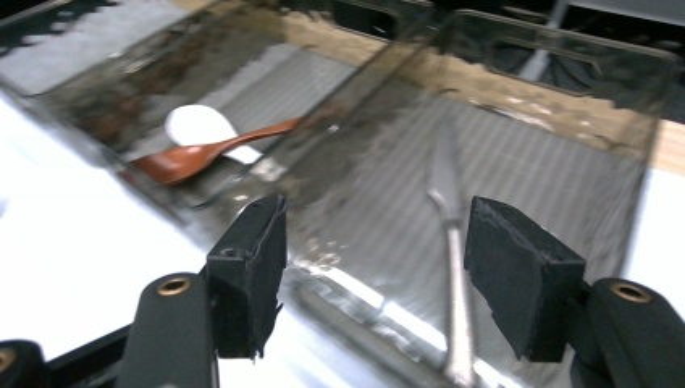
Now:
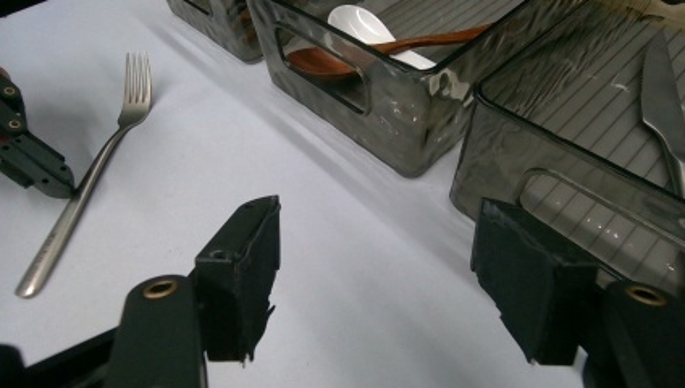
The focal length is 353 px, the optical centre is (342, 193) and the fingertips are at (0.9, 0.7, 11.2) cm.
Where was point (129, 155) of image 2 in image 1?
out of view
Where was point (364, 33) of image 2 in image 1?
[203, 132]
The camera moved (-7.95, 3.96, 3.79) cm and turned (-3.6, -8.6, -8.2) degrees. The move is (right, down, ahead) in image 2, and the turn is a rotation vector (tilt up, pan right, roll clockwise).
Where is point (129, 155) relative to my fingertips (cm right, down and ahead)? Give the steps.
Match in image 1: out of view, so can't triangulate
Estimated depth ≈ 25.1 cm
Right of the camera ≈ -15.3 cm
Down from the camera ≈ -2.7 cm
Offset = (right, down, depth) − fingertips = (-15.3, -2.7, 25.1) − (0.9, 0.7, 11.2) = (-16.2, -3.4, 13.9) cm
Is that point where the fingertips would close? no
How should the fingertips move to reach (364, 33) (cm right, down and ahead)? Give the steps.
Match in image 1: (203, 132)
Lens distortion: small
Without the rotation = (203, 132) rotated by (3.6, 8.6, 8.2) degrees = (271, 97)
Shift in x = 271 − 364 = -93 px
Pixels from centre = 271 − 342 = -71 px
Depth = (focal length × move right − pixels from centre × move ahead) ÷ shift = (353 × (-7.95) − (-71) × 3.79) ÷ (-93) = (-2806.35 − (-269.09)) ÷ (-93) = -2537.26 ÷ (-93) = 27.3 cm
Right of the camera = (x − centre x) × depth ÷ focal length = (364 − 342) × 27.3 ÷ 353 = 1.7 cm
Down from the camera = (y − centre y) × depth ÷ focal length = (33 − 193) × 27.3 ÷ 353 = -12.4 cm
Offset = (right, down, depth) − fingertips = (1.7, -12.4, 27.3) − (0.9, 0.7, 11.2) = (0.8, -13.1, 16.1) cm
Is that point where the fingertips would close? no
